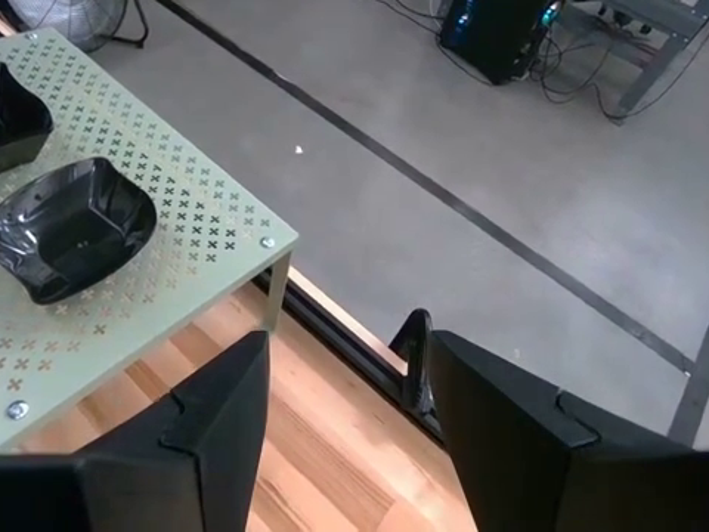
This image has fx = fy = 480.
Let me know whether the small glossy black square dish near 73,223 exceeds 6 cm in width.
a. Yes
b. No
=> a. Yes
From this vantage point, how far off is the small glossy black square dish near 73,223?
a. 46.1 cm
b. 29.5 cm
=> b. 29.5 cm
